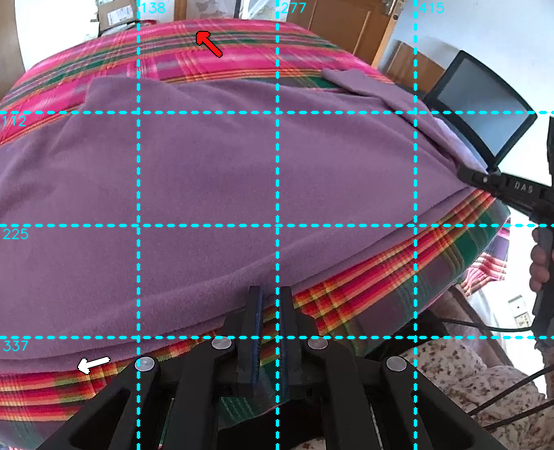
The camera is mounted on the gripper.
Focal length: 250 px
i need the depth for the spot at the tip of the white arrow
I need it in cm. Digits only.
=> 8.1
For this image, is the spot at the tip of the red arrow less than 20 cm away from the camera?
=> no
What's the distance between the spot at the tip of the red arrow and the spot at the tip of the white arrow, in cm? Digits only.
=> 51.5
